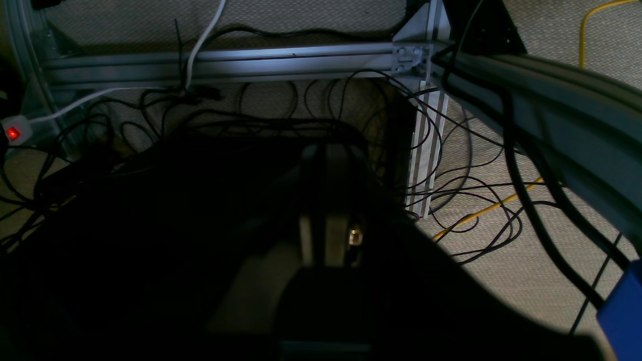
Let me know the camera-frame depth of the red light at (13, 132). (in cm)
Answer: Looks like 51.1 cm.
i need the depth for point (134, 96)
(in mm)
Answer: Depth: 591 mm.
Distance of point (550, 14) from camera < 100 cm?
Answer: yes
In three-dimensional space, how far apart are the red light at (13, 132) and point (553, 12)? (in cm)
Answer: I get 100.9 cm.
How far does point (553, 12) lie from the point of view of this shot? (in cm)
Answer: 50.3 cm.
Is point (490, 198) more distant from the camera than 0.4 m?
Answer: yes
